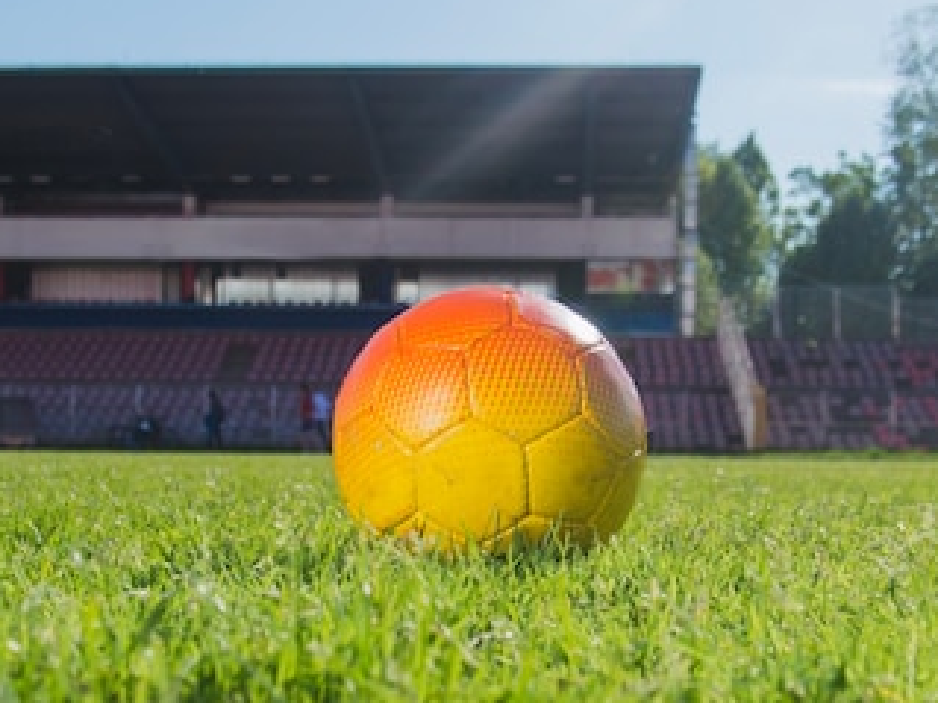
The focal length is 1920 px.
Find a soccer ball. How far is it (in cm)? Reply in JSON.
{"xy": [489, 425], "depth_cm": 135.5}
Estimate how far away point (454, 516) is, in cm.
135.8
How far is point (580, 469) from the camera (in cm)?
136.4
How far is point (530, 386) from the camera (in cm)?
136.0
